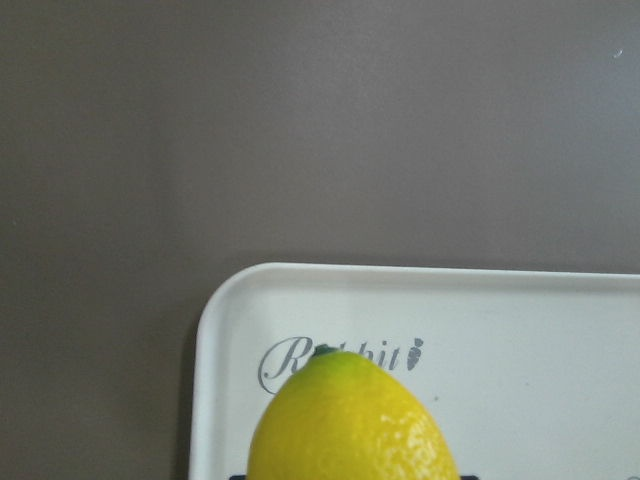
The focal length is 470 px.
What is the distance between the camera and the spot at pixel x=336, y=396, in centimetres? 14.5 cm
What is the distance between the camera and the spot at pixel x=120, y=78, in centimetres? 22.3 cm
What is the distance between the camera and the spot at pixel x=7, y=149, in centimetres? 20.5 cm
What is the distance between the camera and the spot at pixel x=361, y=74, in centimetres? 26.3 cm
